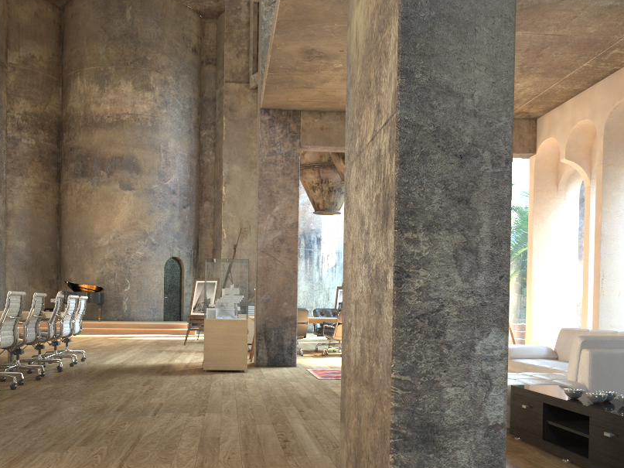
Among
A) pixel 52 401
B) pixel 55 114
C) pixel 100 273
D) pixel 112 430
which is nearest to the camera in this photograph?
pixel 112 430

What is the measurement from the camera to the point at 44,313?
8.89 m

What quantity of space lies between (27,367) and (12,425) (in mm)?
3214

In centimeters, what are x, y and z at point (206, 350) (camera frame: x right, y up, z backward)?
(-143, -157, -903)

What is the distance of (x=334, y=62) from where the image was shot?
8513 millimetres

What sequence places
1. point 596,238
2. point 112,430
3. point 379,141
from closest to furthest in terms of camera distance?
point 379,141, point 112,430, point 596,238

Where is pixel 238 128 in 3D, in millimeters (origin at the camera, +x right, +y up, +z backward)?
(-1851, 2622, -17410)

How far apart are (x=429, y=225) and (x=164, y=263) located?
2174 centimetres

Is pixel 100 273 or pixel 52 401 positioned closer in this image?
pixel 52 401

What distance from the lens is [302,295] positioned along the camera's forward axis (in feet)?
77.8

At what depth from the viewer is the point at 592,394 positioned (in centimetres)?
393

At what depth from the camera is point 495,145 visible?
264cm

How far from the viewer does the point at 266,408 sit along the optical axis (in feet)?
19.2

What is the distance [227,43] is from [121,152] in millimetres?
7443

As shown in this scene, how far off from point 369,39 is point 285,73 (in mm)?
5892

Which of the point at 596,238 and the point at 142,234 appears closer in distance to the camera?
the point at 596,238

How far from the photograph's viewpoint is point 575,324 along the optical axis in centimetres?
2962

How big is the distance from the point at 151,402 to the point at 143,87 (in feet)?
63.6

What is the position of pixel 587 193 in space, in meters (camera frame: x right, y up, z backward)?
(3.91, 0.56, -10.03)

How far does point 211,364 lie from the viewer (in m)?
9.02

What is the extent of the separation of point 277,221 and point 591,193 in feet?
14.7

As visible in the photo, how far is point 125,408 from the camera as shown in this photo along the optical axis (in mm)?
5655

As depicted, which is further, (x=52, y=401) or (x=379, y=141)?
(x=52, y=401)
